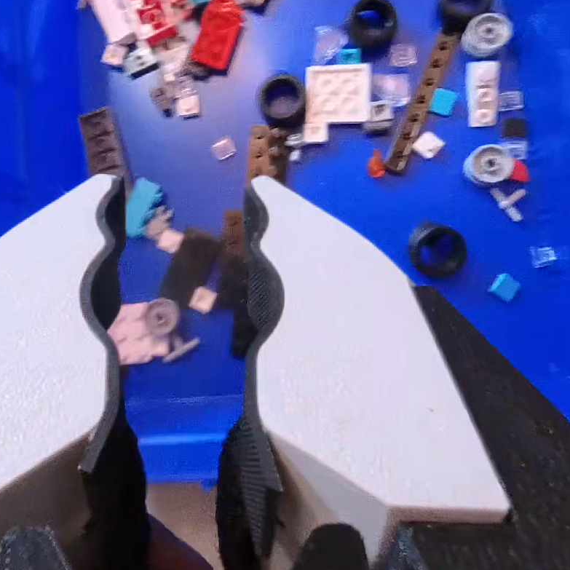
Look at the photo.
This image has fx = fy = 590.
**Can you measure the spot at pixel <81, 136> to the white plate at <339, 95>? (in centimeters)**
11.3

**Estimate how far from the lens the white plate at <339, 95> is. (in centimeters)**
24.0

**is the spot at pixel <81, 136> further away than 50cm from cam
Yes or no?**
no

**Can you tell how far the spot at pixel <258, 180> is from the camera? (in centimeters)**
12.2

